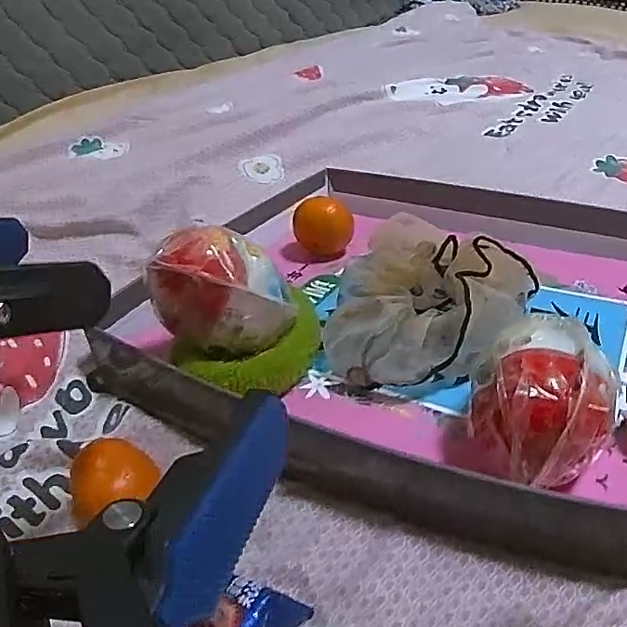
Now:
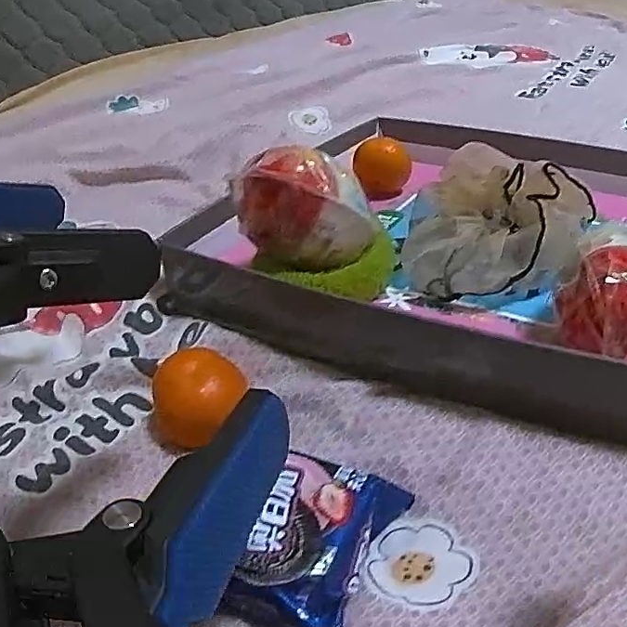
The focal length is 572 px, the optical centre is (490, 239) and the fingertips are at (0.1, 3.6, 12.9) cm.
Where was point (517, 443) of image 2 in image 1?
[423, 558]
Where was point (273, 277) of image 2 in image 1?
[180, 370]
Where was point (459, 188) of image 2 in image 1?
[385, 263]
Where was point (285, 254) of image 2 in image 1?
[196, 341]
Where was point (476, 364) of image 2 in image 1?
[380, 475]
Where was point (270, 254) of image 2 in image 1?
[183, 340]
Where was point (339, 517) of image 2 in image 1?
out of view
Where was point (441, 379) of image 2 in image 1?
[348, 484]
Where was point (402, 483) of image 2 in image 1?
[301, 594]
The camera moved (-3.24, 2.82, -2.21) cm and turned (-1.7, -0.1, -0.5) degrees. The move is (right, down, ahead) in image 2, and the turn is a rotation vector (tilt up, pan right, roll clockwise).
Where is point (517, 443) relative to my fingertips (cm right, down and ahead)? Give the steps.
Match in image 1: (423, 558)
Lens distortion: too large to triangulate
Depth by eye ≈ 19.2 cm
Right of the camera ≈ 1.0 cm
Down from the camera ≈ 7.2 cm
From the fingertips = (right, down, depth) - fingertips = (1.0, 7.2, 19.2) - (0.1, 3.6, 12.9) = (0.9, 3.6, 6.3) cm
Between the fingers? no
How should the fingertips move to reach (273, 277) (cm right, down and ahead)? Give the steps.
Match in image 1: (180, 370)
Lens distortion: too large to triangulate
Depth by eye ≈ 21.4 cm
Right of the camera ≈ -8.6 cm
Down from the camera ≈ 1.5 cm
From the fingertips = (right, down, depth) - fingertips = (-8.6, 1.5, 21.4) - (0.1, 3.6, 12.9) = (-8.7, -2.1, 8.5) cm
Between the fingers? no
